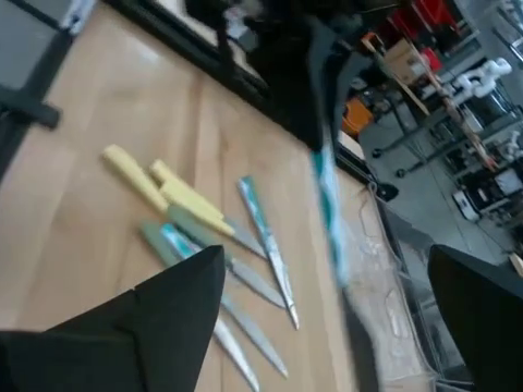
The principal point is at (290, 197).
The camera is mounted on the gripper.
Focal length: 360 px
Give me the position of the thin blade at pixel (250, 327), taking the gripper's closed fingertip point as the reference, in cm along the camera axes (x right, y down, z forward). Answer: (-6.2, 13.4, 30.4)
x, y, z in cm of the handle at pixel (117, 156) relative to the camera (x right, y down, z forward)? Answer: (-19.2, -4.4, 38.2)
